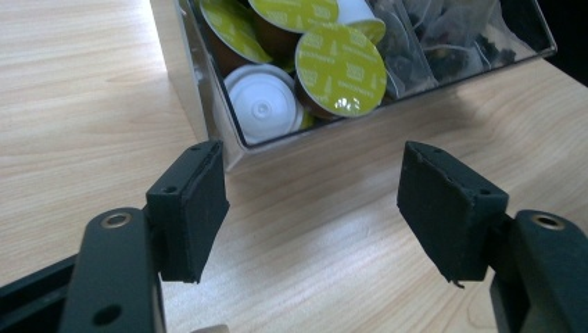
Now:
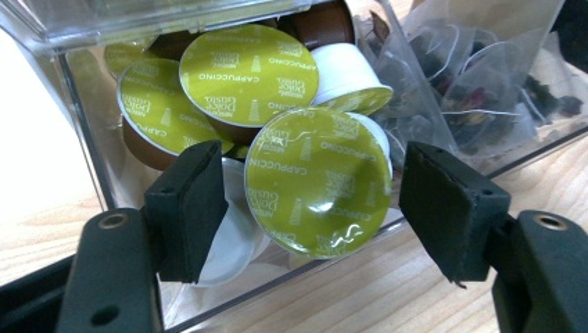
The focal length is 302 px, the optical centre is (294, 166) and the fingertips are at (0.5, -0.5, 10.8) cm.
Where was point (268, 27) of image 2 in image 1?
out of view
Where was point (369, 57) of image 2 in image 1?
[369, 5]
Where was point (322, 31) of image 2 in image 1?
out of view
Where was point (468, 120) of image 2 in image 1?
[436, 54]
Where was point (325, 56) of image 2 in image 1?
out of view
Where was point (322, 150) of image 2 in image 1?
[343, 50]
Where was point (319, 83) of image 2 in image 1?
[339, 12]
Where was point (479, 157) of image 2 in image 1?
[443, 82]
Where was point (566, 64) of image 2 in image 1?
[506, 28]
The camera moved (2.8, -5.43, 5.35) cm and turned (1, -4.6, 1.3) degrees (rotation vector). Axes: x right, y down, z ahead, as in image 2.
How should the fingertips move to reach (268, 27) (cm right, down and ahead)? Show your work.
In image 1: out of view, so can't triangulate
Depth by eye ≈ 12.8 cm
Right of the camera = (x - centre x) × depth / focal length = (268 - 294) × 12.8 / 302 = -1.1 cm
Down from the camera = (y - centre y) × depth / focal length = (27 - 166) × 12.8 / 302 = -5.9 cm
From the fingertips = (right, down, depth) - fingertips = (-1.1, -5.9, 12.8) - (0.5, -0.5, 10.8) = (-1.6, -5.4, 2.0) cm
Between the fingers? no
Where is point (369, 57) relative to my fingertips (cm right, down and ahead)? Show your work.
In image 1: (369, 5)
Lens distortion: small
Corrected for the turn = (369, 5) rotated by (-1, 4.6, -1.3) degrees = (391, 6)
Disparity in y = 6 - 57 = -51 px
Pixels from centre = 6 - 166 = -160 px
Depth = (focal length × move down - pixels from centre × move ahead) / disparity = (302 × (-5.43) - (-160) × 5.35) / (-51) = (-1639.86 - (-856)) / (-51) = -783.86 / (-51) = 15.4 cm
Right of the camera = (x - centre x) × depth / focal length = (369 - 294) × 15.4 / 302 = 3.8 cm
Down from the camera = (y - centre y) × depth / focal length = (57 - 166) × 15.4 / 302 = -5.6 cm
From the fingertips = (right, down, depth) - fingertips = (3.8, -5.6, 15.4) - (0.5, -0.5, 10.8) = (3.3, -5.1, 4.6) cm
Between the fingers? no
